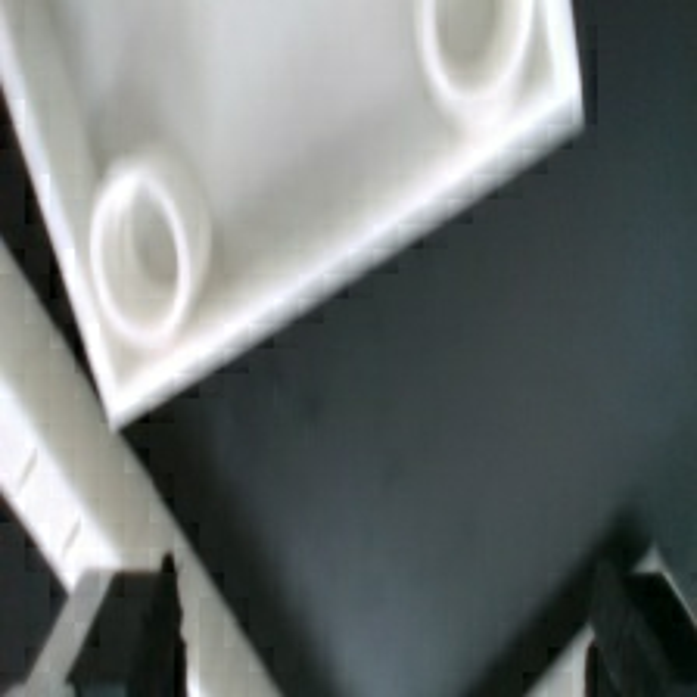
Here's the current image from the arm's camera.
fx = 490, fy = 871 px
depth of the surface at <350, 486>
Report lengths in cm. 20.6 cm
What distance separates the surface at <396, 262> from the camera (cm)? 18.7 cm
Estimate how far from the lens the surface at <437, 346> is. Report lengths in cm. 19.4 cm
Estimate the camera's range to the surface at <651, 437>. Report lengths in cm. 19.9 cm
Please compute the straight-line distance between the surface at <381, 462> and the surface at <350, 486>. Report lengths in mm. 15 mm
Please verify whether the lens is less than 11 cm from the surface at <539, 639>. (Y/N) N
